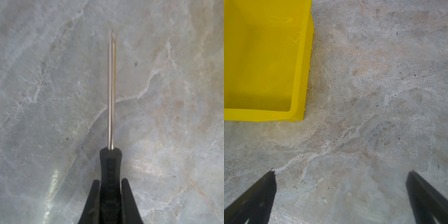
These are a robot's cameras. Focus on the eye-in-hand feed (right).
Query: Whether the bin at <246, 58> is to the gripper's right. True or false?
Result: False
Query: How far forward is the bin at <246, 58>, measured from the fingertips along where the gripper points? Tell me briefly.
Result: 26.2 centimetres more.
